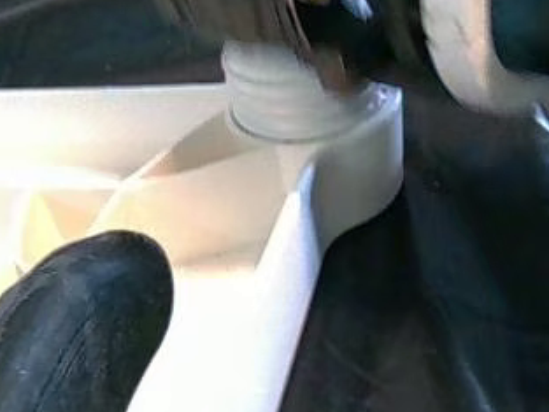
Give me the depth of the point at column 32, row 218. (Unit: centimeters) 21.0
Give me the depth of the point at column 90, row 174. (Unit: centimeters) 22.0
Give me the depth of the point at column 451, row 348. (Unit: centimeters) 17.0
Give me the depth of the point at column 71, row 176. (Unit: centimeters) 22.2
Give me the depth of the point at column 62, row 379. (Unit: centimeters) 7.1
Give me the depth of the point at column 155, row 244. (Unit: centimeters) 10.0
